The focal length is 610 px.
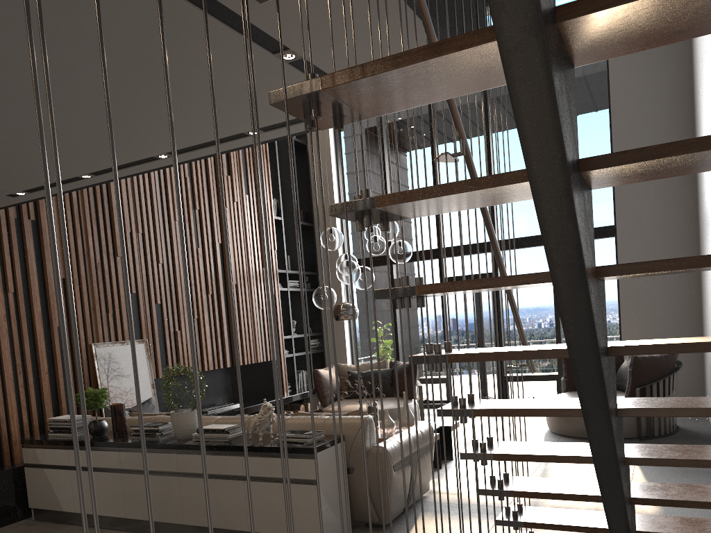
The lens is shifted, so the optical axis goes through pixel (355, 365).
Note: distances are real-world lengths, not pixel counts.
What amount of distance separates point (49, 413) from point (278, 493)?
2868mm

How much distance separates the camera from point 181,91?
298 cm

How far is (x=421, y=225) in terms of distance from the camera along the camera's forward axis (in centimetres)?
212

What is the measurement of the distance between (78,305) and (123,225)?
3.62 ft

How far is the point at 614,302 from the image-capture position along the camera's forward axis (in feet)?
28.1

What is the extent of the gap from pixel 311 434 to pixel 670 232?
6.33 m

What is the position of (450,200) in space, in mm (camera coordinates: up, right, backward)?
(415, 239, -1531)

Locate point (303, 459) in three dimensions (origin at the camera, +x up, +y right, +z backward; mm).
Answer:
(-596, -331, -3833)

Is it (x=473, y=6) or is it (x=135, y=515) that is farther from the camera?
(x=135, y=515)

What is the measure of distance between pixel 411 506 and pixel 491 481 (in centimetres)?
198

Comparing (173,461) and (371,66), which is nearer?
(371,66)

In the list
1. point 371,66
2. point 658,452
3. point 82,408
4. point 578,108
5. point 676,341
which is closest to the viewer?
point 82,408

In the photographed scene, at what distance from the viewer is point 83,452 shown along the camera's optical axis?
187 inches

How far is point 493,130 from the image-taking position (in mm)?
9106

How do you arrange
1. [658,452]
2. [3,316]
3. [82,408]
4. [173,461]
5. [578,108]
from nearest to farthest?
[82,408] < [658,452] < [173,461] < [3,316] < [578,108]

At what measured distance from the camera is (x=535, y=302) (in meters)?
9.07

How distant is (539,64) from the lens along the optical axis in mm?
1017

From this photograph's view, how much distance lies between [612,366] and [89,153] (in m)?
3.42

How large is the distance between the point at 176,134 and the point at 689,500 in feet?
10.7

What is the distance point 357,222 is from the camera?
5.53 feet

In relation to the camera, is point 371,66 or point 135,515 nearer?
point 371,66

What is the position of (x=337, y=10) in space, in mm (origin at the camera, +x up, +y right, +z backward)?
(1355, -70, -2316)

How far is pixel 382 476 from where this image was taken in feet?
13.4
